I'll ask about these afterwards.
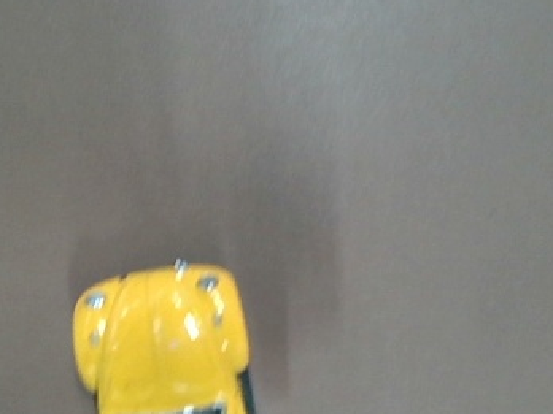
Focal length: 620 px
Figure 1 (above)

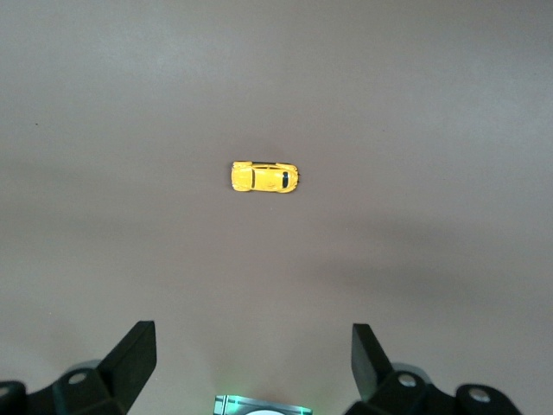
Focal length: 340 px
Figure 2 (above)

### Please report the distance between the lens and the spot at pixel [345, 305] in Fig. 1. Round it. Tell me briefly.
Maybe 19 cm.

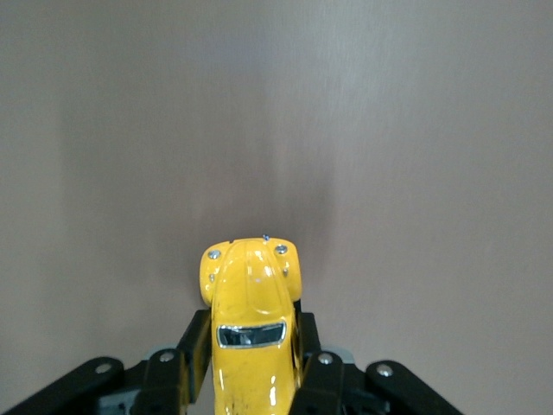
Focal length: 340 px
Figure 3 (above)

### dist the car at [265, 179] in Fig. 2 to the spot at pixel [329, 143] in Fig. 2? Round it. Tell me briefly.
My estimate is 12 cm.

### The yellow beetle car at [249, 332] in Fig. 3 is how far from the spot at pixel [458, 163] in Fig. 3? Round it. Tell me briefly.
I'd say 14 cm.

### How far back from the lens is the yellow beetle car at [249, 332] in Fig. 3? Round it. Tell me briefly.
Looks like 14 cm.

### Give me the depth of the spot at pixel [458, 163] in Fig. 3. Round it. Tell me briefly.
Roughly 18 cm.

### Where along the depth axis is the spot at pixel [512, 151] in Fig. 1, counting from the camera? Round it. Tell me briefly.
It's 19 cm away.

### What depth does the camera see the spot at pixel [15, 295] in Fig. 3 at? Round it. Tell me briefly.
17 cm from the camera.

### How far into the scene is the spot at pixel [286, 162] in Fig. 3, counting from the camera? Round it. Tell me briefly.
17 cm, roughly.

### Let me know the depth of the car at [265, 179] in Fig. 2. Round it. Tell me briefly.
Maybe 52 cm.

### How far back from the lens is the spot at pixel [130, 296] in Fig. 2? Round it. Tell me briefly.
The depth is 61 cm.

